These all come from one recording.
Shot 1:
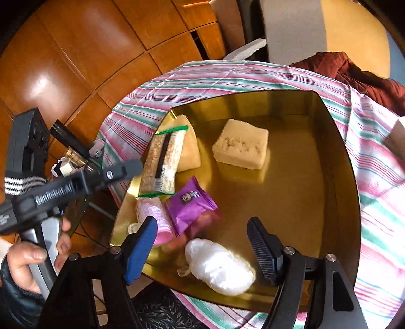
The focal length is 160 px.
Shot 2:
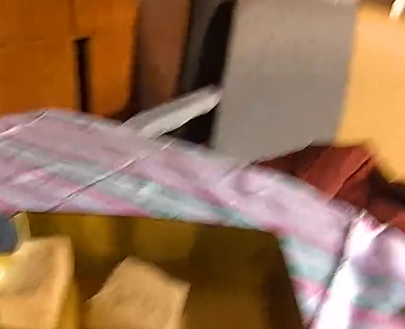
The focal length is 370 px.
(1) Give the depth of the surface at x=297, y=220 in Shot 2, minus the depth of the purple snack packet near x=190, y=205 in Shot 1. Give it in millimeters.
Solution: 306
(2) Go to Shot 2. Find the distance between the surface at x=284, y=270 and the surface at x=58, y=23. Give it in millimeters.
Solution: 1106
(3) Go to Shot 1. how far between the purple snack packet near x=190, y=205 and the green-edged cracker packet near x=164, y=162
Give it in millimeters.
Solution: 66
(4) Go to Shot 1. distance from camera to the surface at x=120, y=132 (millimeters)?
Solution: 471
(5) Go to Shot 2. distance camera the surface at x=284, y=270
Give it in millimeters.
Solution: 318
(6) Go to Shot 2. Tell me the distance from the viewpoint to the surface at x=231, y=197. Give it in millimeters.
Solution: 514
